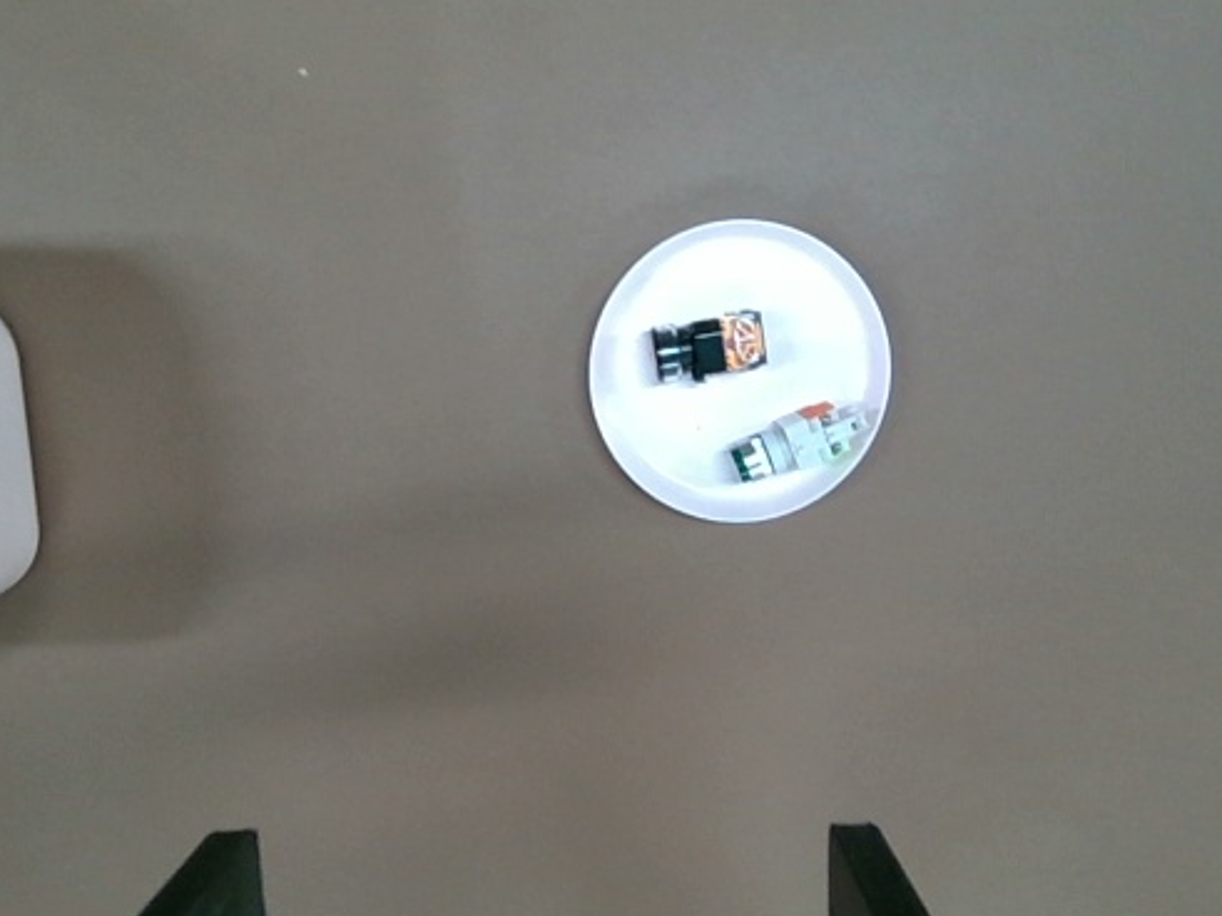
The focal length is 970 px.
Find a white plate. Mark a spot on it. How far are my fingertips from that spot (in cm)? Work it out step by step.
Where the fingertips would meet: pixel (544, 845), depth ≈ 16.4 cm
White plate: pixel (670, 434), depth ≈ 61.0 cm
Ahead = object depth − fingertip depth = 61.0 − 16.4 = 44.6 cm
Right of the fingertips ≈ 5.0 cm
Down from the fingertips ≈ -9.8 cm
Distance = √(ahead² + right² + down²) = √(44.6² + 5.0² + (-9.8)²) = 45.9 cm
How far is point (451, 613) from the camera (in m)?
0.638
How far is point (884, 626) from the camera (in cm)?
63.5
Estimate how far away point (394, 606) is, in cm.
63.7
